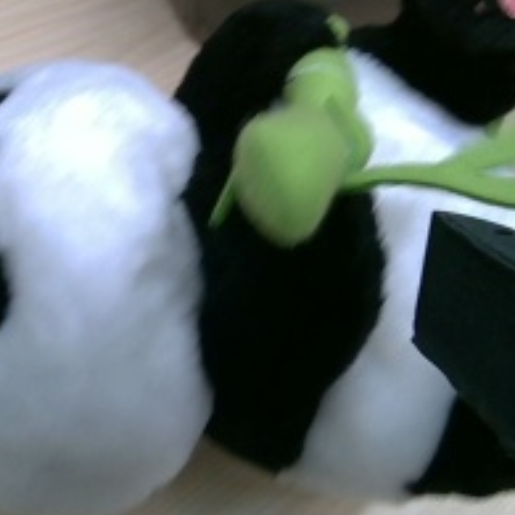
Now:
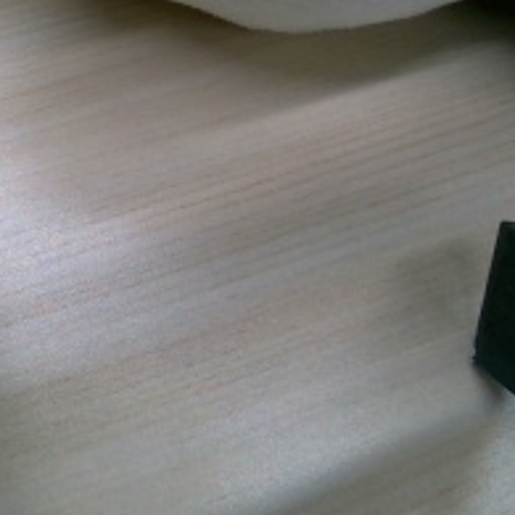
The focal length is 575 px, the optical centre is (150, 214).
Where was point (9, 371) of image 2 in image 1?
out of view
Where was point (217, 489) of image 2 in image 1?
out of view
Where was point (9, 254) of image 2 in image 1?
out of view
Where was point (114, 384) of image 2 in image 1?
out of view
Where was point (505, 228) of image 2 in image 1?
on the gripper
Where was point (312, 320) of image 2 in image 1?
out of view
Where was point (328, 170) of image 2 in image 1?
out of view
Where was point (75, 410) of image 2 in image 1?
out of view
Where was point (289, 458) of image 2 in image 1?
out of view
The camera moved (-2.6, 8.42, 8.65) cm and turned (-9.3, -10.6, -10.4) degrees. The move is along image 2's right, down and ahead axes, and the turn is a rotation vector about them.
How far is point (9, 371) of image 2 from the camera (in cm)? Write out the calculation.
Match in image 1: out of view, so can't triangulate
Depth by eye ~ 9.5 cm
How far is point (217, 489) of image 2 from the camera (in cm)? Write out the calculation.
Match in image 1: out of view, so can't triangulate
Depth by eye ~ 8.7 cm
